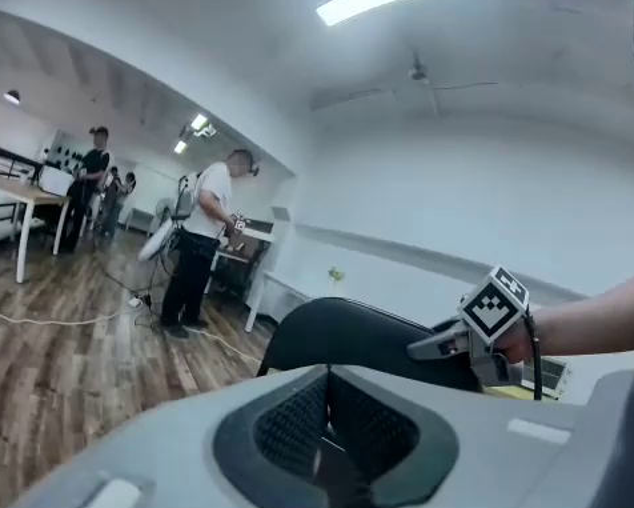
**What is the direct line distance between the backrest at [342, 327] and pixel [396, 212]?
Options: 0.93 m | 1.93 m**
1.93 m

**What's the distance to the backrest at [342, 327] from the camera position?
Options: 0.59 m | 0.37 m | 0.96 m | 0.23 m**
0.37 m

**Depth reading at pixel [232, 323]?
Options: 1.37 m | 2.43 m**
2.43 m

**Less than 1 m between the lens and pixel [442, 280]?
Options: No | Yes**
No

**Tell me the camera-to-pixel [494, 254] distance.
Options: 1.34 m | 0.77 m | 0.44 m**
1.34 m

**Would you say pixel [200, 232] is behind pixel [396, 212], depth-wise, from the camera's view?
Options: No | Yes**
No

